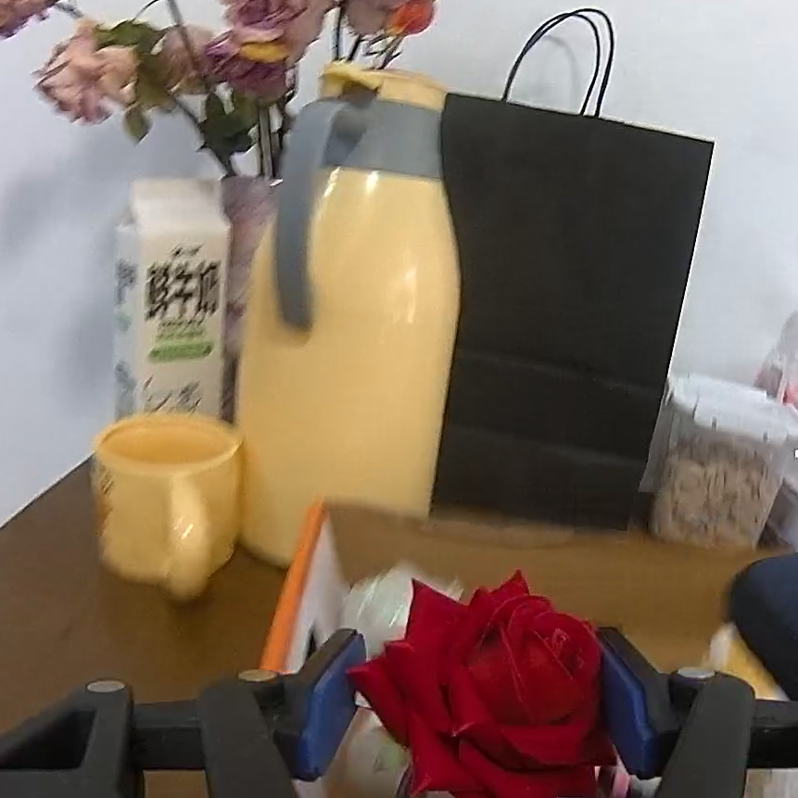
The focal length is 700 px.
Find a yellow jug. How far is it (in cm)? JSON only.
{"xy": [352, 308], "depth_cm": 37.9}
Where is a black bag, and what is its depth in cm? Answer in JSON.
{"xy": [574, 211], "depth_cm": 49.4}
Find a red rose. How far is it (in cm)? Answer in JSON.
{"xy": [486, 689], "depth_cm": 12.5}
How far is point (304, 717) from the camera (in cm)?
10.1
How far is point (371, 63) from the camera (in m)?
0.42
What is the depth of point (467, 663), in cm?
13.0
